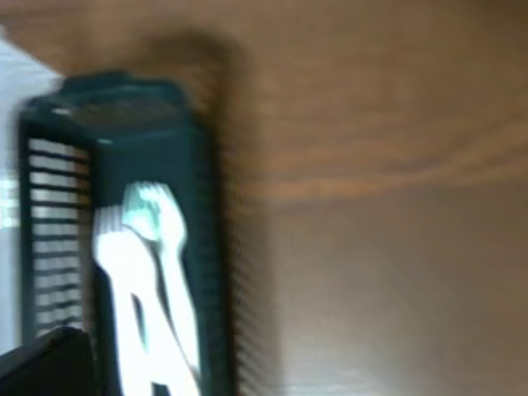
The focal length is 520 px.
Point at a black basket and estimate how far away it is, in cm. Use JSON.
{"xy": [111, 132], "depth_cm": 42.2}
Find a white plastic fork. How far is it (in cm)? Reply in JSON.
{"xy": [152, 361], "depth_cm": 40.4}
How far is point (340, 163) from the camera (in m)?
0.413
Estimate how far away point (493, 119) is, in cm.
40.1
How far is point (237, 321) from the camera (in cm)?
41.2
